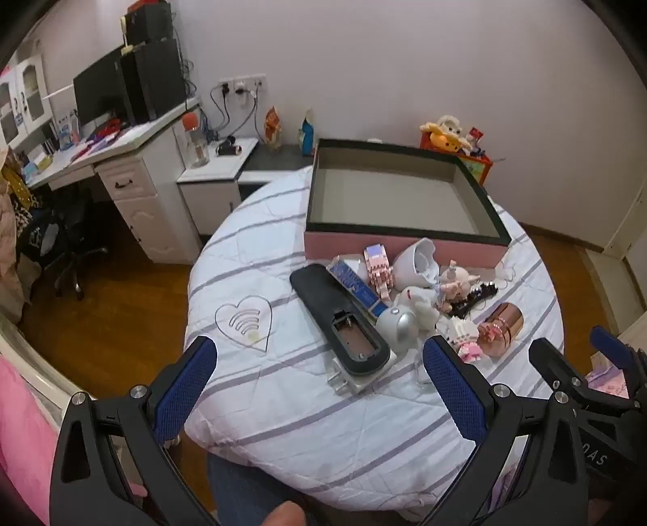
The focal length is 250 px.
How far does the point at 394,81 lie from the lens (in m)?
0.874

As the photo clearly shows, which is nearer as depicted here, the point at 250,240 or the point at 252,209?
the point at 250,240

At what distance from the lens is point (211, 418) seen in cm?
20.1

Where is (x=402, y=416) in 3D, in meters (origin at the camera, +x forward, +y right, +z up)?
(0.195, 0.080, -0.142)

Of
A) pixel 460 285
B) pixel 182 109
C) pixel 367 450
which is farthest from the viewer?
pixel 182 109

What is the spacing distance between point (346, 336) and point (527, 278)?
12.54 inches

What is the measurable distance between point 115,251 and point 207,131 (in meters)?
1.005

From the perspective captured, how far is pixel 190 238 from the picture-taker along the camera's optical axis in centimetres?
115.2

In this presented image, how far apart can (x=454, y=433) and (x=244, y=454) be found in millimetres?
206

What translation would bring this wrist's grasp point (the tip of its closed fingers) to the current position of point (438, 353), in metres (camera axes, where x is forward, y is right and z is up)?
(-0.039, 0.051, -0.002)

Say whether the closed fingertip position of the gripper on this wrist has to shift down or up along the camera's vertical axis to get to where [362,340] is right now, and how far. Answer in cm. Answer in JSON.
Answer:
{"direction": "down", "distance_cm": 3.4}

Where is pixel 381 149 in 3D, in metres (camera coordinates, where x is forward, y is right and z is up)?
(0.416, 0.118, 0.217)

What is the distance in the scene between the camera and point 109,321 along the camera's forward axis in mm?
984

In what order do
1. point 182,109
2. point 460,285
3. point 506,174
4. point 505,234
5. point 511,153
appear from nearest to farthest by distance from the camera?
point 460,285, point 505,234, point 182,109, point 511,153, point 506,174

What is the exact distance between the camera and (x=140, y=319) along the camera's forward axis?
100.8cm

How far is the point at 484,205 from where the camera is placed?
0.328 metres

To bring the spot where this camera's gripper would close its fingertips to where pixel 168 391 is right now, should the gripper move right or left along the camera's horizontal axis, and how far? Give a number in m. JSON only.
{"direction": "left", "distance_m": 0.050}

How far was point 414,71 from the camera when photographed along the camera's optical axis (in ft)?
2.670

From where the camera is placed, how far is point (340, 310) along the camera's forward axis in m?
0.241

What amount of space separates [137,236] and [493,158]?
6.502 feet

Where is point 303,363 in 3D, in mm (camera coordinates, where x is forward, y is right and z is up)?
(231, -14, -95)

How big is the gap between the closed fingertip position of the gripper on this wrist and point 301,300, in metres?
0.146

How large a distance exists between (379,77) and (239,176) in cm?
78.6

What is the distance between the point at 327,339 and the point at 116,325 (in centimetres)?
133.1

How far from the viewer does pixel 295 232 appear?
13.44 inches

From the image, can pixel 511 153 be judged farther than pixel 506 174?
No

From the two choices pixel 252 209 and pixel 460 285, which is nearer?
pixel 460 285
